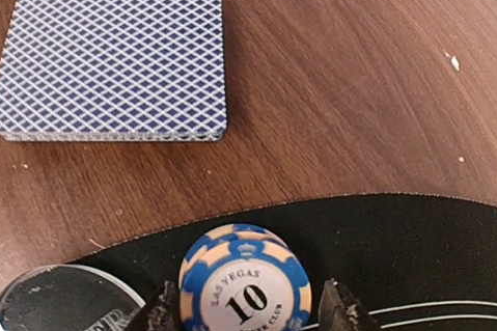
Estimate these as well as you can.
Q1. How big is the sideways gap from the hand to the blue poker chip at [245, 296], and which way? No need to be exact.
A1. left: 2 millimeters

